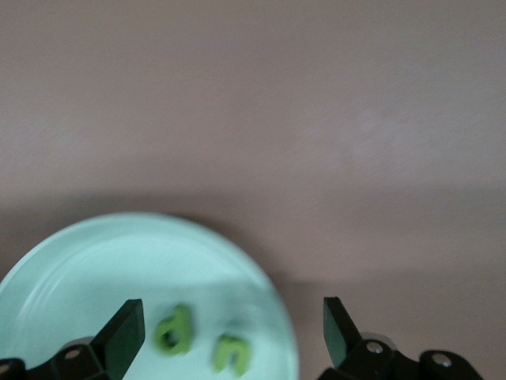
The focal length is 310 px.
A person stands in front of the camera, facing it. Which of their hands, right or left, is nearer to the green plate near (107, 260)?
Answer: Right.
Splitting the image down the middle and listing items per half, on which half's list, left or right, does the green plate near (107, 260) appear?
Answer: Left.
